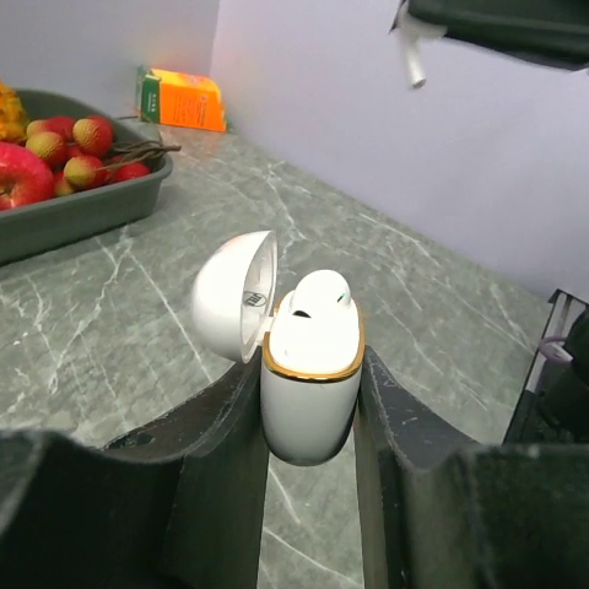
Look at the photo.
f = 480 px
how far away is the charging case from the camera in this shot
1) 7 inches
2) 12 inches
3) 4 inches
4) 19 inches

3

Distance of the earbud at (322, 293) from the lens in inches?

5 inches

